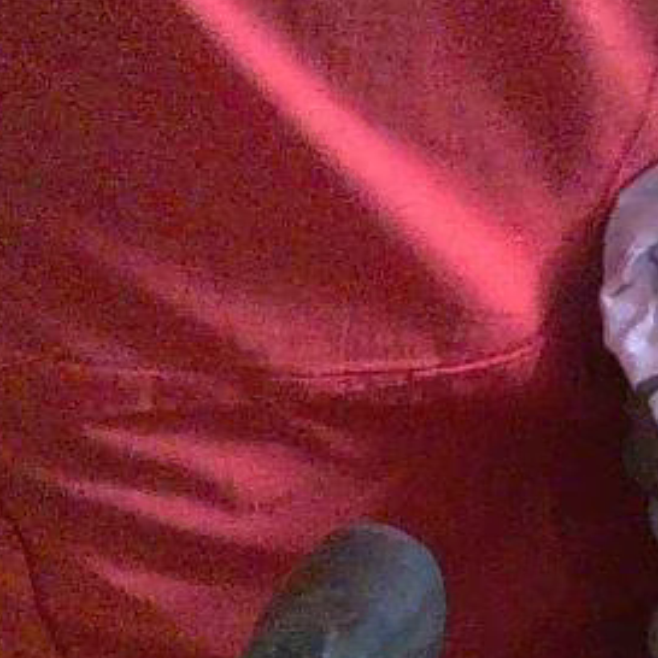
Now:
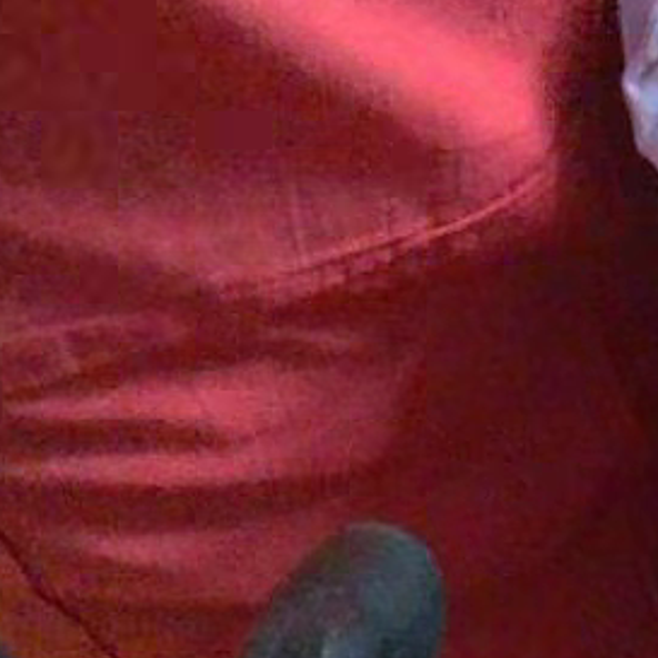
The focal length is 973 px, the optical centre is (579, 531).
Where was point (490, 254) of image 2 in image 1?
[478, 400]
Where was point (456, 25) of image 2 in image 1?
[488, 225]
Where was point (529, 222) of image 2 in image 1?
[512, 383]
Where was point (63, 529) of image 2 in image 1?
[85, 550]
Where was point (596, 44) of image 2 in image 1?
[584, 267]
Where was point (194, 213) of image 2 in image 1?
[273, 311]
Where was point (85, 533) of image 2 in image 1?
[101, 558]
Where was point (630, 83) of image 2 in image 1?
[606, 295]
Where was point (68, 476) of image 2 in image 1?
[107, 501]
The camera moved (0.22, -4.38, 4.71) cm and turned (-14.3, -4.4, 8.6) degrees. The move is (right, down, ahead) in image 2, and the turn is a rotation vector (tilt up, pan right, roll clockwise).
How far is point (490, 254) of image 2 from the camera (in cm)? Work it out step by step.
Same point in image 1: (478, 400)
Lens distortion: small
With the camera's turn undone = (478, 400) rotated by (14.3, 4.4, -8.6) degrees = (510, 153)
Parallax in y = 153 - 254 = -101 px
Pixels from centre = 153 - 531 = -378 px
Depth = (focal length × move down - pixels from centre × move ahead) / parallax = (973 × (-4.38) - (-378) × 4.71) / (-101) = (-4261.74 - (-1780.38)) / (-101) = -2481.36 / (-101) = 24.6 cm
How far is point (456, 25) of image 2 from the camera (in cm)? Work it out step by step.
Same point in image 1: (488, 225)
Lens distortion: small
With the camera's turn undone = (488, 225) rotated by (14.3, 4.4, -8.6) degrees = (487, -53)
Parallax in y = -53 - 25 = -78 px
Pixels from centre = -53 - 531 = -584 px
Depth = (focal length × move down - pixels from centre × move ahead) / parallax = (973 × (-4.38) - (-584) × 4.71) / (-78) = (-4261.74 - (-2750.64)) / (-78) = -1511.1 / (-78) = 19.4 cm
